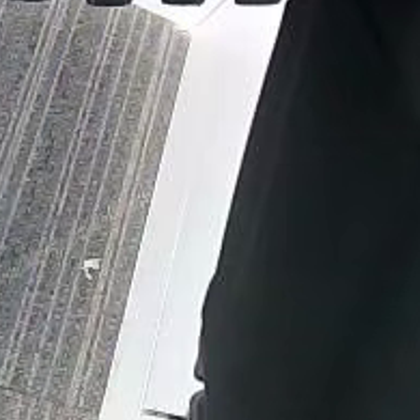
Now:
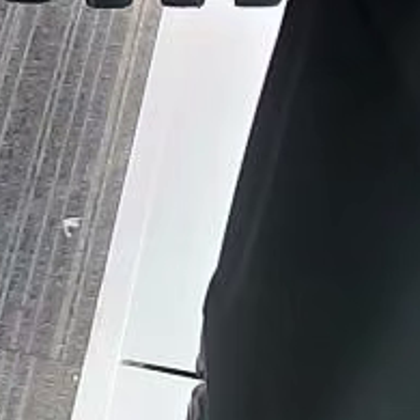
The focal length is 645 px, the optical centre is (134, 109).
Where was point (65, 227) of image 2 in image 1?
[85, 268]
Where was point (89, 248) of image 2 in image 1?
[109, 291]
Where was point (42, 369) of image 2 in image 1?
[57, 415]
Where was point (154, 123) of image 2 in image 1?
[178, 166]
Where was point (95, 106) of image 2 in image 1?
[118, 146]
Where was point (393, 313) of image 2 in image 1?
on the gripper
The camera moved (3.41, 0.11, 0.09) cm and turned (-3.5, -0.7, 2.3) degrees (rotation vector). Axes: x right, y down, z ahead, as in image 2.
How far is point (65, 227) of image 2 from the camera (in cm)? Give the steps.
Same point in image 1: (85, 268)
Lens distortion: small
Without the rotation = (85, 268) rotated by (3.5, 0.7, -2.3) degrees = (99, 228)
Disparity in x = 99 − 65 = 34 px
Pixels from centre = 99 − 134 = -35 px
Depth = (focal length × move right − pixels from centre × move ahead) ÷ disparity = (645 × 3.41 − (-35) × 0.09) ÷ 34 = (2199.45 − (-3.15)) ÷ 34 = 2202.6 ÷ 34 = 64.8 cm
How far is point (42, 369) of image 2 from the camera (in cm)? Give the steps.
Same point in image 1: (57, 415)
Lens distortion: small
Without the rotation = (57, 415) rotated by (3.5, 0.7, -2.3) degrees = (78, 370)
Disparity in x = 78 − 42 = 36 px
Pixels from centre = 78 − 134 = -56 px
Depth = (focal length × move right − pixels from centre × move ahead) ÷ disparity = (645 × 3.41 − (-56) × 0.09) ÷ 36 = (2199.45 − (-5.04)) ÷ 36 = 2204.49 ÷ 36 = 61.2 cm
